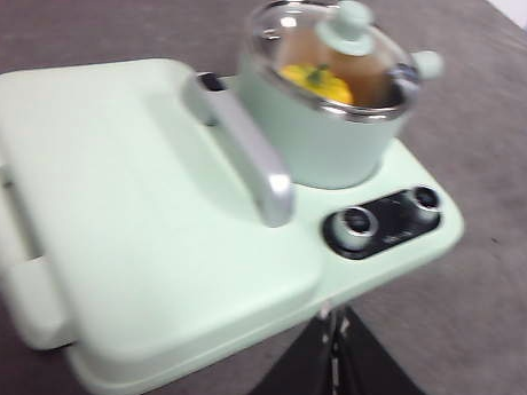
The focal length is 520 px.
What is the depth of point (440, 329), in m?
0.47
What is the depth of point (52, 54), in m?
0.54
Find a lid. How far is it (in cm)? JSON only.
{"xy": [324, 52], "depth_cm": 44.1}
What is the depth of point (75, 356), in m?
0.31
